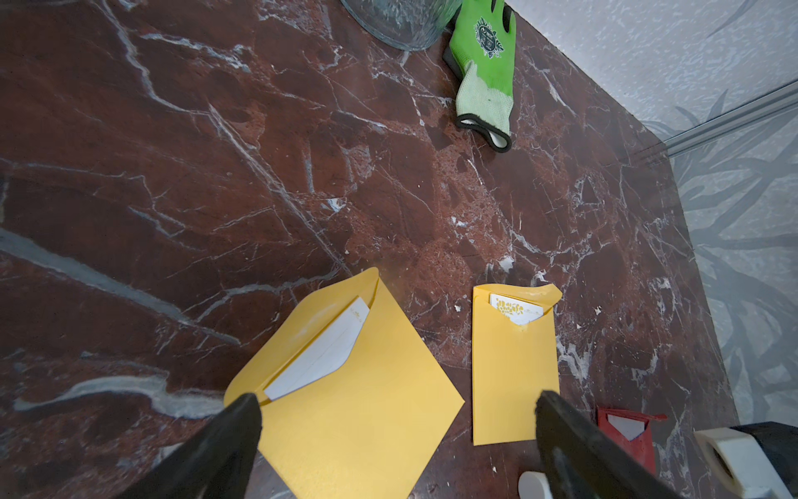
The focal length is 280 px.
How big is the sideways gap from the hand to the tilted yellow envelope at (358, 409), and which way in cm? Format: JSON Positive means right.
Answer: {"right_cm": -2.4}
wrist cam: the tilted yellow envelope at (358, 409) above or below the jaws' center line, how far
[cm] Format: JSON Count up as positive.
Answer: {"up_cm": -7.0}
